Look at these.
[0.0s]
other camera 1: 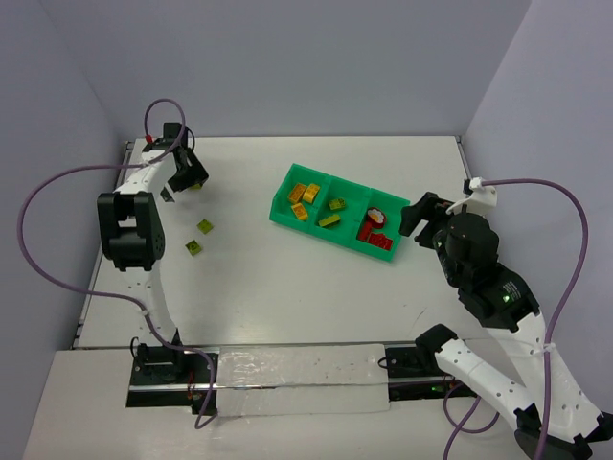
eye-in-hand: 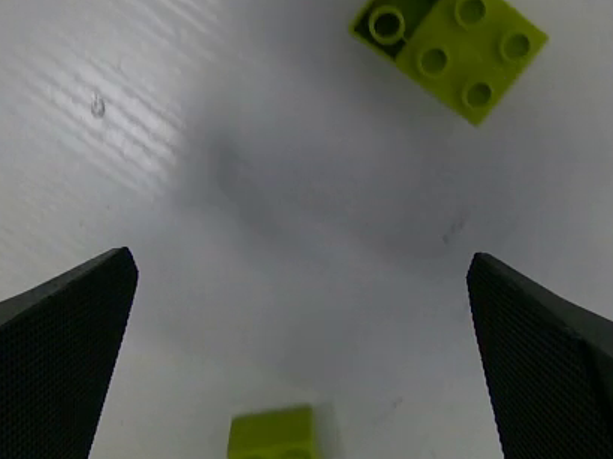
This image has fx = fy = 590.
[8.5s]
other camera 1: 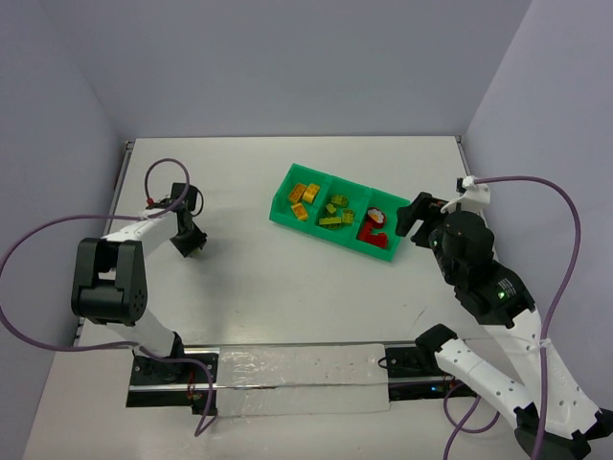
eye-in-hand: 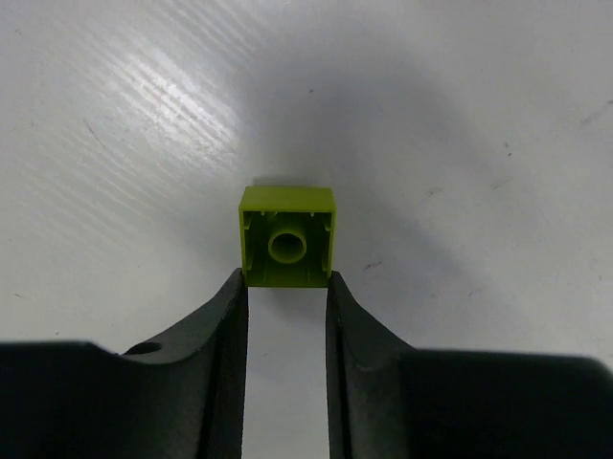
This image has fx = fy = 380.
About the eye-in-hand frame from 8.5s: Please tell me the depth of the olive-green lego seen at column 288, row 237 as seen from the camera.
Around 13.7cm.
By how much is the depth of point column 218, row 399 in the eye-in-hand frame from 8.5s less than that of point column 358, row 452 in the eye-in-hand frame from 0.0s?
15.4cm.
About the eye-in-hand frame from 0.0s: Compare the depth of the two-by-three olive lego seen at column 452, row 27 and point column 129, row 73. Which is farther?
Point column 129, row 73.
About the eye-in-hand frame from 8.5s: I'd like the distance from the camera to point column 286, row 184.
Around 13.9cm.
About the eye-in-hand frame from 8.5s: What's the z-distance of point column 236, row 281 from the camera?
Around 12.7cm.
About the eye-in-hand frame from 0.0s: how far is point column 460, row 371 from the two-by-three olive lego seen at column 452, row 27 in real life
Around 12.9cm.
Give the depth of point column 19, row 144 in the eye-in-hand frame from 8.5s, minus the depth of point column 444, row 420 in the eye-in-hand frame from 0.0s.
-9.9cm.
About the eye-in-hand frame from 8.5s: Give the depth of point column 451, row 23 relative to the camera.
Around 11.5cm.
